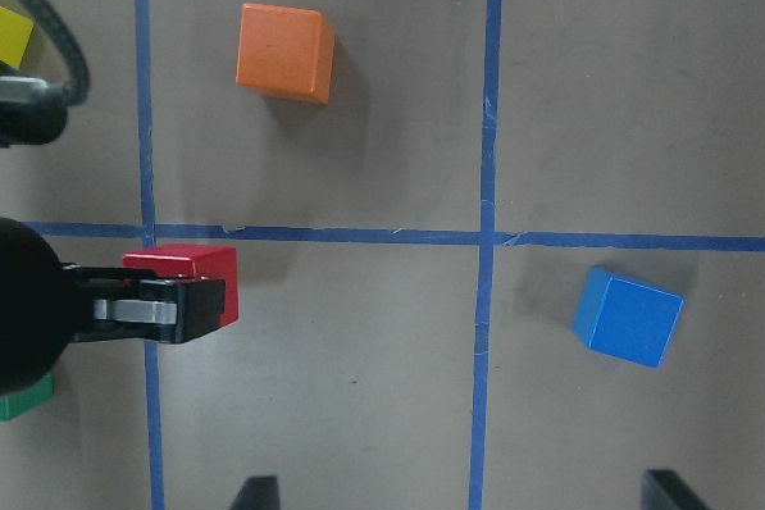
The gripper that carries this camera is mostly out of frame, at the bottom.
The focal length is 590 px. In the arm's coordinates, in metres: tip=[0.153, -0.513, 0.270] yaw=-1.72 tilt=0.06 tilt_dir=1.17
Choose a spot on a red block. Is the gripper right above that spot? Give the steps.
Red block: at (169, 259)
Spot straight below the gripper: (451, 321)
Gap right in the picture ~ -0.165 m
Gap up in the picture ~ 0.052 m
Picture right, in the arm's axes = (cos(yaw), sin(yaw)) = (cos(-1.72), sin(-1.72)) = (-0.149, -0.989)
Picture up, in the arm's axes = (-sin(yaw), cos(yaw)) = (0.989, -0.149)
Move = gap right * picture right + gap up * picture up = -0.165 * (-0.149, -0.989) + 0.052 * (0.989, -0.149) = (0.076, 0.155) m
Target = tip + move = (0.153, -0.513) + (0.076, 0.155) = (0.229, -0.358) m
Distance to move = sqrt(0.076**2 + 0.155**2) = 0.173 m
Lined up (within 0.02 m)? 0.173 >= 0.02, so no
